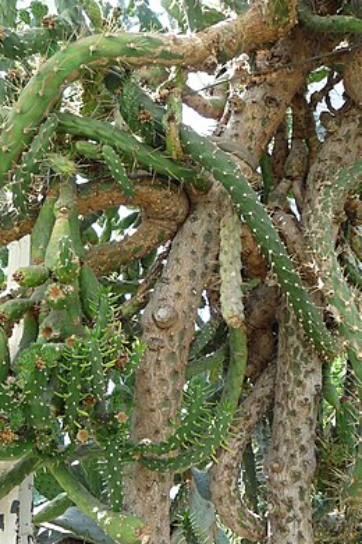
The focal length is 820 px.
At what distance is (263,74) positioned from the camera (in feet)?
6.56

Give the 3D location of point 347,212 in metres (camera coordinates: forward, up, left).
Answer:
(2.03, 0.15, -0.41)

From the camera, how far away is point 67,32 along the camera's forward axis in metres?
1.62

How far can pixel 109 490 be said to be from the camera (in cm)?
143

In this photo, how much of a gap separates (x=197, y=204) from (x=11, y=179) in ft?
1.49

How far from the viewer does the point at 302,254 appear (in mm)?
1855

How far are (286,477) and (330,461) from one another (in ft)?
0.47

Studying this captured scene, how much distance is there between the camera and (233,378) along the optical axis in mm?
1731

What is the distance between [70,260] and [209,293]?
0.71 metres

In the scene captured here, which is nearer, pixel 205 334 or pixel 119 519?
pixel 119 519

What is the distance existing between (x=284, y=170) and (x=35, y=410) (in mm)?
1129

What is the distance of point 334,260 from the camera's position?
5.88 ft

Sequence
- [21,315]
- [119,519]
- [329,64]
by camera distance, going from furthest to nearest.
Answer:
[329,64]
[21,315]
[119,519]

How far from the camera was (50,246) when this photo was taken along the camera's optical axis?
140cm

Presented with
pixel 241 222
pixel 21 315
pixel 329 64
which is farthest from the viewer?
pixel 329 64

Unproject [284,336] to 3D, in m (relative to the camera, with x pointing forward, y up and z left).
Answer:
(1.91, -0.15, -0.24)

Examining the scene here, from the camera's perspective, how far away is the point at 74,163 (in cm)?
158

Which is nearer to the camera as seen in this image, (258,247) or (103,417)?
(103,417)

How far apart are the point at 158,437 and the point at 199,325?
1.91 ft

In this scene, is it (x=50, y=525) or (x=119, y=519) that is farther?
(x=50, y=525)

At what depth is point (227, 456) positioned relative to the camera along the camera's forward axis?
178 centimetres

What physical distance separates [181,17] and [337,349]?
110cm

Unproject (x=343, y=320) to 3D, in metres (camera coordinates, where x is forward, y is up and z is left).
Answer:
(1.72, -0.10, -0.34)
